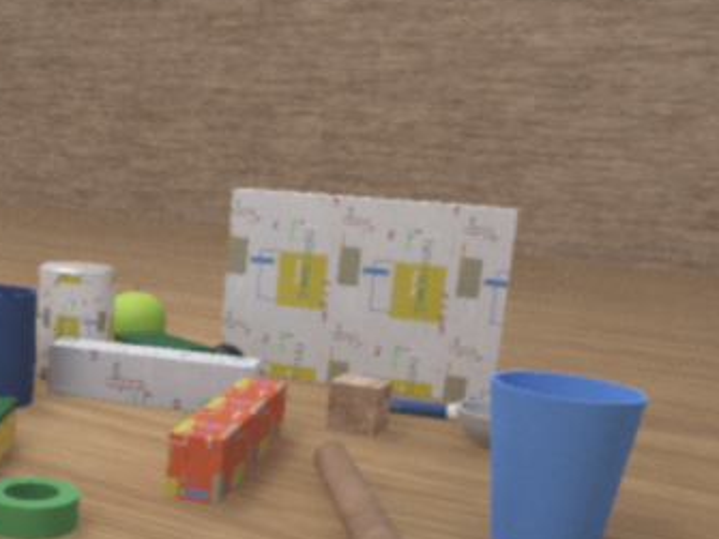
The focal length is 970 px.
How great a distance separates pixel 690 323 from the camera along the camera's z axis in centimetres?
195.7

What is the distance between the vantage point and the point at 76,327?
87.2 centimetres

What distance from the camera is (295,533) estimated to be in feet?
1.834

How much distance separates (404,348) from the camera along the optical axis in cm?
100.2

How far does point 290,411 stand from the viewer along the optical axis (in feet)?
2.858
